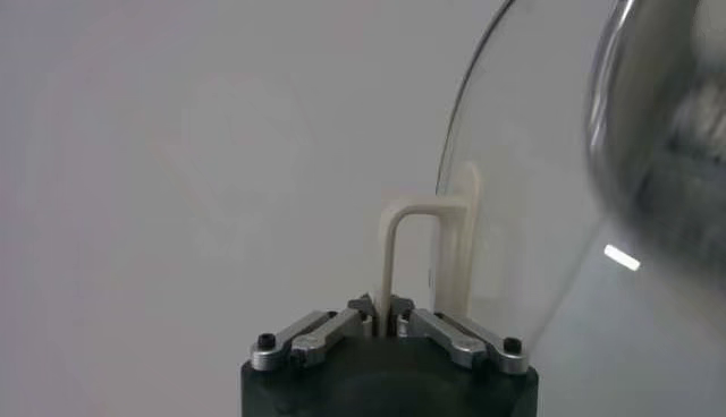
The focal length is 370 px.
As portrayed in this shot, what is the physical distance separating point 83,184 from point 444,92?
1.941ft

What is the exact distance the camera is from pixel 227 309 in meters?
0.645

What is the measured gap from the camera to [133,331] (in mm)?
684

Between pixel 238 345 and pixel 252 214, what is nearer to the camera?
pixel 252 214

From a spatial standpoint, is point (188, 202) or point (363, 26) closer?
point (363, 26)

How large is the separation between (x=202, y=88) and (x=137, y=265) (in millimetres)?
322

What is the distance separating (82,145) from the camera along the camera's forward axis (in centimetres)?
59.3

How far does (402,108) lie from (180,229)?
39.6 centimetres

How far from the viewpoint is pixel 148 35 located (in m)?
0.539

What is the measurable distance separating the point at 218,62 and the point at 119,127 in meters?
0.195

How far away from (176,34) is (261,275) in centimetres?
38.3

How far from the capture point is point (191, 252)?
610 millimetres

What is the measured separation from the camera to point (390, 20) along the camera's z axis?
0.471 m

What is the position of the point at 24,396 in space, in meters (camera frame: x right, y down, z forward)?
(-0.684, 0.374, 0.746)

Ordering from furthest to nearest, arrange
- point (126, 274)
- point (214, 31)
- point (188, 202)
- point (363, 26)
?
point (126, 274) → point (188, 202) → point (214, 31) → point (363, 26)

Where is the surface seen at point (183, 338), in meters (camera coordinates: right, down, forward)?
(-0.333, 0.235, 0.680)

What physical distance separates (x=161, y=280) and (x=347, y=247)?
1.093 feet

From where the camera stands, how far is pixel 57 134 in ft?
1.953

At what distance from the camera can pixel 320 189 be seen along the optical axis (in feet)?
1.798

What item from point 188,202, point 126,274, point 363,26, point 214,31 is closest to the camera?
point 363,26

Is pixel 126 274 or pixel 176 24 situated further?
pixel 126 274

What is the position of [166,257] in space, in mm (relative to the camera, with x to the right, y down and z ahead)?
(-332, 80, 619)

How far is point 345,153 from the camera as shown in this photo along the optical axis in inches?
20.70
